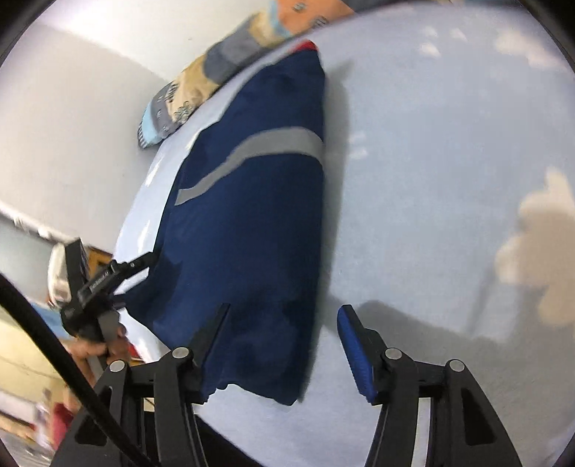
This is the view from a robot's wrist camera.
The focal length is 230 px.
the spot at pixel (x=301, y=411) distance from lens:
4.6 in.
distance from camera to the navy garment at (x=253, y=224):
5.6 in.
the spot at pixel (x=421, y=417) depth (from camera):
2.9 in.
